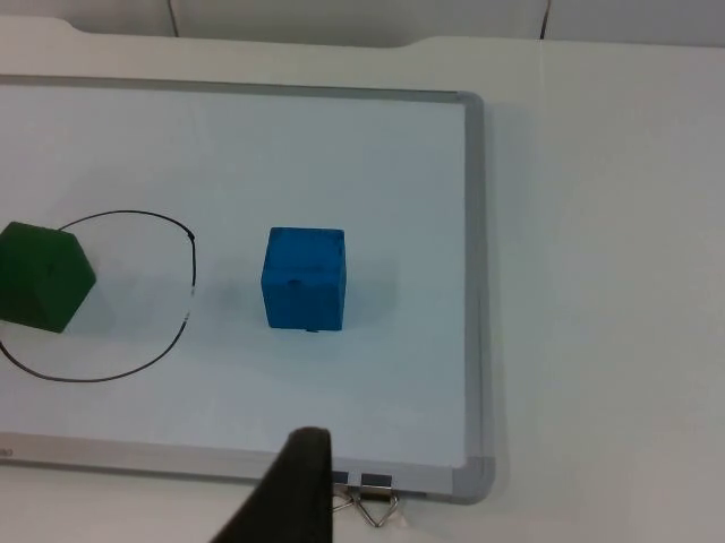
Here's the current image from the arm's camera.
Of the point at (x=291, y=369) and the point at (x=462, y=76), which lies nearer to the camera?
the point at (x=291, y=369)
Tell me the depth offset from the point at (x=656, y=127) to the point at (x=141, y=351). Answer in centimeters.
approximately -15.2 centimeters
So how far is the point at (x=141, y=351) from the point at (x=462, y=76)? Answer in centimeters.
approximately 40.7 centimeters
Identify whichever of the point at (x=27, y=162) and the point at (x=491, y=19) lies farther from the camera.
the point at (x=491, y=19)
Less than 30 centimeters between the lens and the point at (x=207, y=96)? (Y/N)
N
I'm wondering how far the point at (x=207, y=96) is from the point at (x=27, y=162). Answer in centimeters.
approximately 16.6 centimeters
